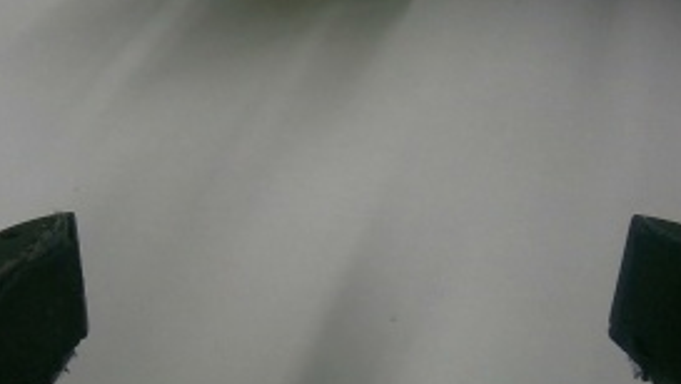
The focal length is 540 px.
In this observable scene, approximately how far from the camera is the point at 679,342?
81 mm

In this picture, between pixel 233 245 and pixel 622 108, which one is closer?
pixel 233 245

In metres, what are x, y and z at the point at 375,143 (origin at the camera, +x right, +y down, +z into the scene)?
(0.014, -0.020, 0.227)

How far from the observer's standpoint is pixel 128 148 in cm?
21.0

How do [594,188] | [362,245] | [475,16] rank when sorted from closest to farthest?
[362,245] < [594,188] < [475,16]

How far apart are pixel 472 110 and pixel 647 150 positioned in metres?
0.077

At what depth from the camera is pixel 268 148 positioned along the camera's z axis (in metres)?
0.219

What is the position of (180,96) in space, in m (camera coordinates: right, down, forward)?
(-0.068, -0.041, 0.227)

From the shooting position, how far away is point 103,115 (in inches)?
8.52

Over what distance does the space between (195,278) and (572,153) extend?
0.541 ft

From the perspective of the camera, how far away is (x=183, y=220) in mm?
198

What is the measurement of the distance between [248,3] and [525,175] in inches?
5.91

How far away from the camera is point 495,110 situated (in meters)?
0.245

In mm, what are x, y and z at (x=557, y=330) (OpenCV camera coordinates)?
(76, 49, 197)

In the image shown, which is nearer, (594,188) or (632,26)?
(594,188)

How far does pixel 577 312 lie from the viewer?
201mm

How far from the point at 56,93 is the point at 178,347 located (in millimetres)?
123

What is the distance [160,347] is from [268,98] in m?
0.112

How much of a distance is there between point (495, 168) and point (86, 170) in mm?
164

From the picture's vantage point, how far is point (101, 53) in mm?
233

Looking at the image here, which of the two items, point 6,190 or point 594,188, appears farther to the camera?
point 594,188

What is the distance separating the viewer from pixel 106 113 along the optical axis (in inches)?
8.56

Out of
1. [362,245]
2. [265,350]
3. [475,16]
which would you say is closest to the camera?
[265,350]
